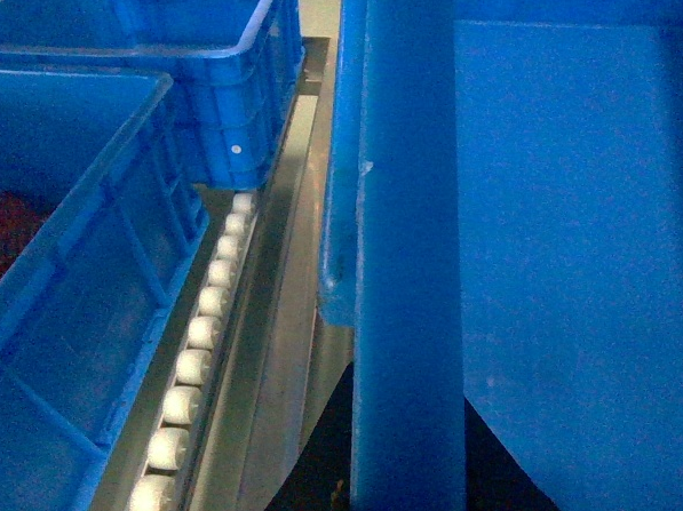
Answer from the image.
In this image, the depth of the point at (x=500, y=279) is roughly 0.236 m.
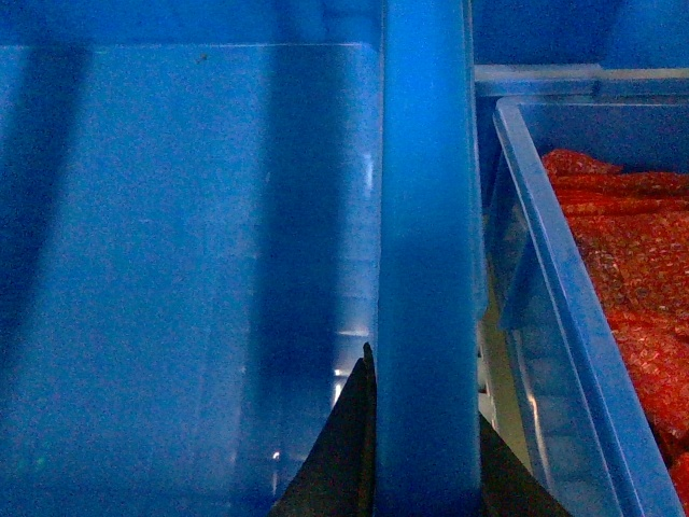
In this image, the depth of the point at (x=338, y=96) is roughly 0.269 m.
